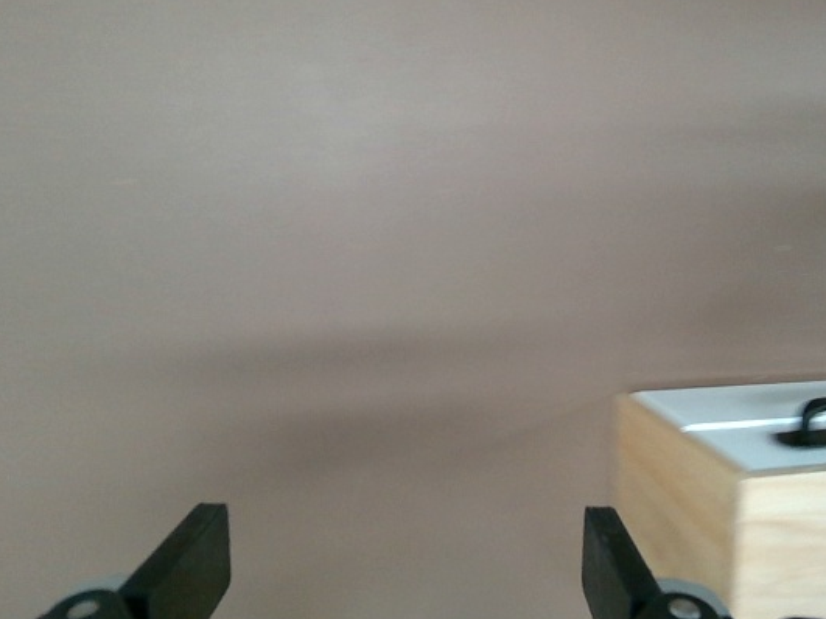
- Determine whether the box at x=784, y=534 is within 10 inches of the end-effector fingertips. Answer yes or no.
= No.
